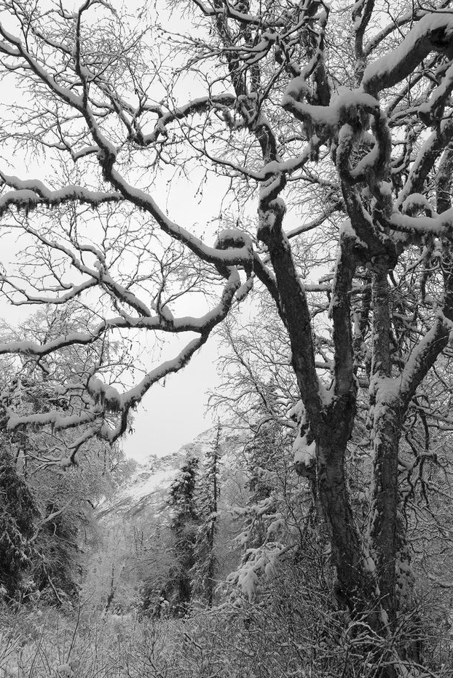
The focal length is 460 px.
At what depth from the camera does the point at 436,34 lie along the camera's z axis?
3980 millimetres

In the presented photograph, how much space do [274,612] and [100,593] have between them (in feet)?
94.8

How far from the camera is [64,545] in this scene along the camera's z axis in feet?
51.9

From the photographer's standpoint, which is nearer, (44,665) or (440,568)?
(44,665)

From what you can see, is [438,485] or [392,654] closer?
[392,654]

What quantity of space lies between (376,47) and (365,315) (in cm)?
442

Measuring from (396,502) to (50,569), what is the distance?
12.9m

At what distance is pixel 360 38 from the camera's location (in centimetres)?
709

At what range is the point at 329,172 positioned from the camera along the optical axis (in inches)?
330

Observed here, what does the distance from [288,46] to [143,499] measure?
74.6m

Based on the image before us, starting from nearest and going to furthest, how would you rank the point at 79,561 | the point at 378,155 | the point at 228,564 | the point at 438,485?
the point at 378,155, the point at 438,485, the point at 79,561, the point at 228,564

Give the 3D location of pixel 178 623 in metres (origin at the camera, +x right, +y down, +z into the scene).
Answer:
(-0.90, 5.30, 8.35)

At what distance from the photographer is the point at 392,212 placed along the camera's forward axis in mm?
4609

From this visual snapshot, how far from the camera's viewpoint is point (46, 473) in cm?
1463

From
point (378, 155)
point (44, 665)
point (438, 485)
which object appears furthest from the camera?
point (438, 485)

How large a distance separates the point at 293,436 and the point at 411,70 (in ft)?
20.7

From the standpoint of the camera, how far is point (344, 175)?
4362 millimetres

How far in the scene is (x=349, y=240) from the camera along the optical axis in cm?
523

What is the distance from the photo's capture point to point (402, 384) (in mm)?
5904

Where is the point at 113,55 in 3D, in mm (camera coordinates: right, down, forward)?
(-1276, -3202, 5252)

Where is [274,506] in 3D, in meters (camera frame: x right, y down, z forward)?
(0.90, 3.19, 8.63)

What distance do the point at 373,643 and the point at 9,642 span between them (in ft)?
11.6

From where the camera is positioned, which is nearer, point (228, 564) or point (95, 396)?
point (95, 396)
